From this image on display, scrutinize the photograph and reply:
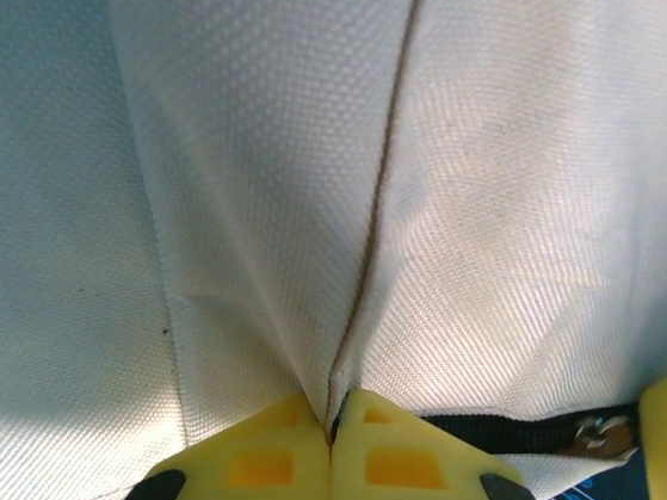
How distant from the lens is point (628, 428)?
0.134 meters

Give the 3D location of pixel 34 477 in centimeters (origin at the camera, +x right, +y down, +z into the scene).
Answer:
(-5.9, 4.5, 9.0)

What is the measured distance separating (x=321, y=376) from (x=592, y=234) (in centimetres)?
7.0

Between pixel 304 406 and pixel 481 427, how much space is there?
58 millimetres

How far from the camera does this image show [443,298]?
3.84 inches

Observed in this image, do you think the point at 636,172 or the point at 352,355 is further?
the point at 636,172

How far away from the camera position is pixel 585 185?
0.101 m

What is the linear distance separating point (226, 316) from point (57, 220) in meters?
0.034

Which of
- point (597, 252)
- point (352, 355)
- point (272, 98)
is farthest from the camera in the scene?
point (597, 252)

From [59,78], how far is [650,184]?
12.7 centimetres

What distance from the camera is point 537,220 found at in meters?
0.099

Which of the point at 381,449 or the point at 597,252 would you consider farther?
the point at 597,252

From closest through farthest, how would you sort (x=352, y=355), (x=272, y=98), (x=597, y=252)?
1. (x=272, y=98)
2. (x=352, y=355)
3. (x=597, y=252)

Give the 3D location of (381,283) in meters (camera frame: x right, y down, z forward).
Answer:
(0.009, 0.006, 0.085)

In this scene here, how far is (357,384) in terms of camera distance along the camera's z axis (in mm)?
92

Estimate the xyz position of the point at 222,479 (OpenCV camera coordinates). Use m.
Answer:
(-0.015, 0.031, 0.062)

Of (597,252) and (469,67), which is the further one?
(597,252)

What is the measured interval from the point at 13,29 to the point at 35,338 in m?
0.052

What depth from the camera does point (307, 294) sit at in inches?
3.06

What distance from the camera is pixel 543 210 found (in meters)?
0.099

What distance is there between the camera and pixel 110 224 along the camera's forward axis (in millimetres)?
81

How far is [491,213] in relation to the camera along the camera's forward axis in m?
0.097

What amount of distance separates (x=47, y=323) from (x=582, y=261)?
0.366ft
